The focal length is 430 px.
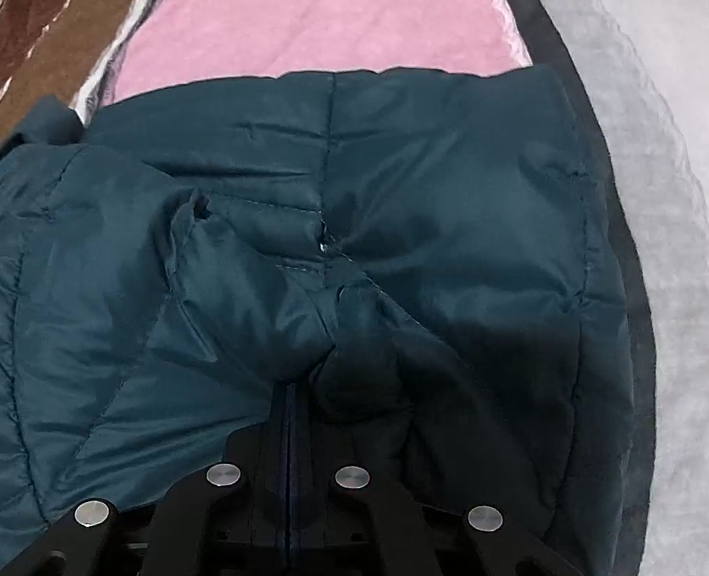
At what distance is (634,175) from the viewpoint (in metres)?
0.188

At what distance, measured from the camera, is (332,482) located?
2.94 inches

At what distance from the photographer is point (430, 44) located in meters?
0.240

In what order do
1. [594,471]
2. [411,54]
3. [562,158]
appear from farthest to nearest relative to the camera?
[411,54], [562,158], [594,471]

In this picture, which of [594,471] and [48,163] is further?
[48,163]

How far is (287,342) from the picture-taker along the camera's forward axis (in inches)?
4.72

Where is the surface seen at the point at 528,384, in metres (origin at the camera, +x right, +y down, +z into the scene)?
(0.053, 0.028, 0.118)

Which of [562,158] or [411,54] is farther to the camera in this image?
[411,54]

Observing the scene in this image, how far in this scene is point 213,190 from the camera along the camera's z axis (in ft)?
0.487

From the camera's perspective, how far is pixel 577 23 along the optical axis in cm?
22.7

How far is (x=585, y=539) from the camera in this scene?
10.2 centimetres

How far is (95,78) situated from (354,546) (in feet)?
1.576

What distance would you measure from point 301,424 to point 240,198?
8.6cm

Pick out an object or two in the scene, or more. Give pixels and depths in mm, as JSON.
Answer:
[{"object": "jacket", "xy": [233, 280], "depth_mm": 123}]

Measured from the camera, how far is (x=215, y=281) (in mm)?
122

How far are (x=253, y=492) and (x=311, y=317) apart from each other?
0.059m

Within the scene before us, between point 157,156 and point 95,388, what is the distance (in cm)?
9.7

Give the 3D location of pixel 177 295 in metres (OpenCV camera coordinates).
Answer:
(-0.054, 0.002, 0.123)
